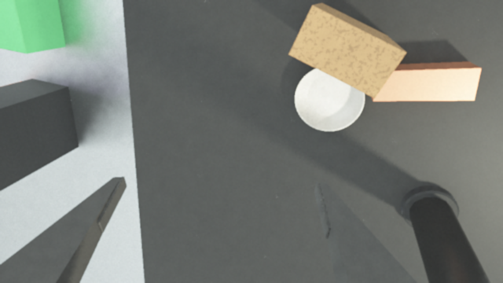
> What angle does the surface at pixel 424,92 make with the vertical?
90°
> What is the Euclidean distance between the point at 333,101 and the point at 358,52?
0.192 meters
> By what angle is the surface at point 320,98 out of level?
0°
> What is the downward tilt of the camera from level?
60°
